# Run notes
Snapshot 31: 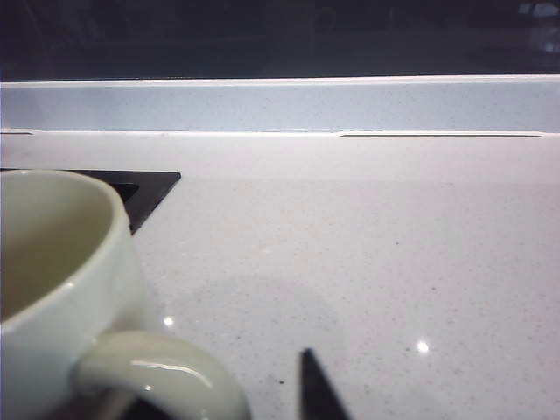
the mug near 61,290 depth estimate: 7.7 centimetres
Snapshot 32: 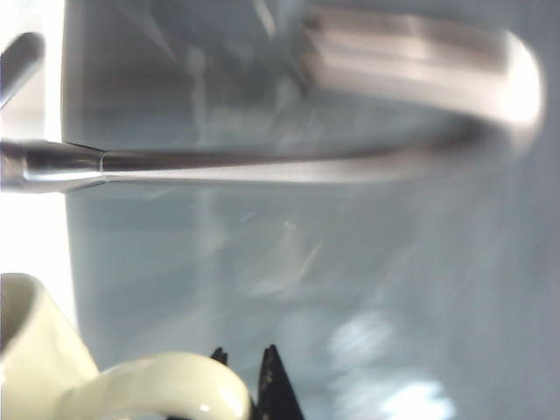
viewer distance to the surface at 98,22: 36.1 centimetres
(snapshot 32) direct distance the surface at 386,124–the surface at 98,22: 27.4 centimetres
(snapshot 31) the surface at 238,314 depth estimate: 19.5 centimetres
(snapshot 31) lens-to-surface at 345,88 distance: 38.9 centimetres
